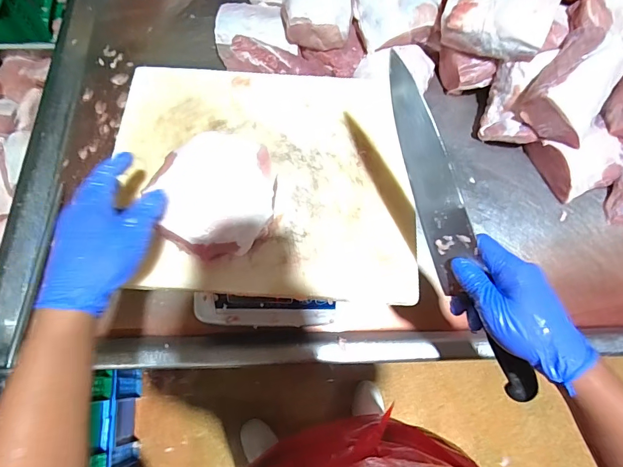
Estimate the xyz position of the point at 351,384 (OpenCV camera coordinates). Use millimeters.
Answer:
(139, 524, 1376)

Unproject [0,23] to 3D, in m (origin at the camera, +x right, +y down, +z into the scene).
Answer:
(-0.801, -0.542, 1.021)

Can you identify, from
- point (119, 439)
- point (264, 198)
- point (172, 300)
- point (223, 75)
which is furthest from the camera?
point (119, 439)

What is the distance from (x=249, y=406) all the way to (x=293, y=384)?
16.2cm

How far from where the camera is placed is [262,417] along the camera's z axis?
1327 millimetres

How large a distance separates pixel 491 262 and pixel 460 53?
20.01 inches

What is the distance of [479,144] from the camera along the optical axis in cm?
73.5

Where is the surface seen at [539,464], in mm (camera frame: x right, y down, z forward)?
(701, 709, 1216)

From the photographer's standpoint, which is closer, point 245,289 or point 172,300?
point 245,289

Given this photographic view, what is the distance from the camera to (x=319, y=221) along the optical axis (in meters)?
0.47

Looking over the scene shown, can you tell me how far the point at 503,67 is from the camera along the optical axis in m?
0.69

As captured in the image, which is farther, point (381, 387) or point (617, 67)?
point (381, 387)

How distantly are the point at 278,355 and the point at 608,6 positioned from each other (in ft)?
2.61

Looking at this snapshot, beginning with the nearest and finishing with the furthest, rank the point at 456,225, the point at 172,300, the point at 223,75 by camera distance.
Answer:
1. the point at 456,225
2. the point at 223,75
3. the point at 172,300

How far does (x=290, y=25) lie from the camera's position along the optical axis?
27.40 inches

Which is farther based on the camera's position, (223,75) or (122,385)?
(122,385)

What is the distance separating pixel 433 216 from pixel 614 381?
199mm

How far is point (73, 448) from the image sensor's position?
0.957ft

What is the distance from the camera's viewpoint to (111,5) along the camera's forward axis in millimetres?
829

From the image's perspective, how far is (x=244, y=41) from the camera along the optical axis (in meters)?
0.67

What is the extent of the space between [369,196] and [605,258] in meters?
0.46

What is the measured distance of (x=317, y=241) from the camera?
462mm

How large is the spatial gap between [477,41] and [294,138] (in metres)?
0.40
